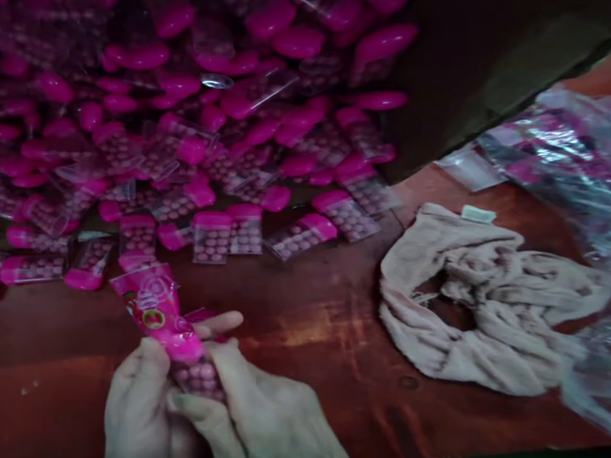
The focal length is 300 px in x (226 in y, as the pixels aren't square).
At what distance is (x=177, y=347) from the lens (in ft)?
0.551

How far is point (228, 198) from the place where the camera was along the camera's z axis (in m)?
0.320

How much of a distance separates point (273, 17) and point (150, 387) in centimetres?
36.3

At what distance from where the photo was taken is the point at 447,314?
34.1cm

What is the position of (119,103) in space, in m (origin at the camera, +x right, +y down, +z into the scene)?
(-0.180, -0.174, 0.252)

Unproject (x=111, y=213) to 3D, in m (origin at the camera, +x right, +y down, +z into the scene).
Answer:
(-0.199, -0.019, 0.271)

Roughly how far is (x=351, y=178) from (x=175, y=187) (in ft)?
0.614

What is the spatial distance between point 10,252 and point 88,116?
221 mm

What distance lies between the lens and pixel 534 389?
31.0cm

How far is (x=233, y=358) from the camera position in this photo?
7.23 inches

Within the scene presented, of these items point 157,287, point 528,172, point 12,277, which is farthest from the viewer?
point 528,172

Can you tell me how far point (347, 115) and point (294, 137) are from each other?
0.174ft

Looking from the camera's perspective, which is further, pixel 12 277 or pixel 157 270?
pixel 12 277

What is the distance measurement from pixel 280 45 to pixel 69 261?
33.9 centimetres

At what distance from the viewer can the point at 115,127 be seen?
0.781ft

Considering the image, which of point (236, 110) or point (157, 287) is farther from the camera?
point (236, 110)

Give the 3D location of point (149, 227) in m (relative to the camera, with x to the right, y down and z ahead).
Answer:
(-0.154, 0.001, 0.278)

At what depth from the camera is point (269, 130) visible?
29.9 centimetres

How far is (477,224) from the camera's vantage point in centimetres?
37.1

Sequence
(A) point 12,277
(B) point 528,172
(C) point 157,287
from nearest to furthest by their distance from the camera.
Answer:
(C) point 157,287, (A) point 12,277, (B) point 528,172

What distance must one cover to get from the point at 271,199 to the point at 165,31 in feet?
0.752

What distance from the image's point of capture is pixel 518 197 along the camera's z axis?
414 millimetres
